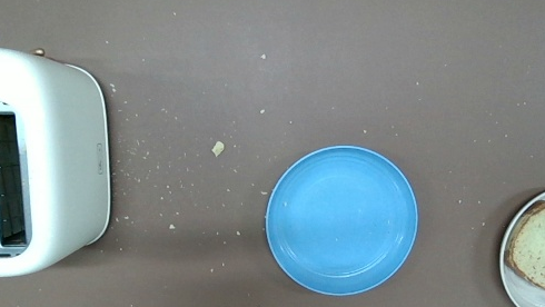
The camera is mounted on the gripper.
The width of the blue plate at (x=343, y=210) is 7.8in.
The distance from the blue plate at (x=343, y=210) to the toaster at (x=33, y=110) is 14.9in.
The distance between the camera and the blue plate at (x=343, y=210) comes out to 22.7in.
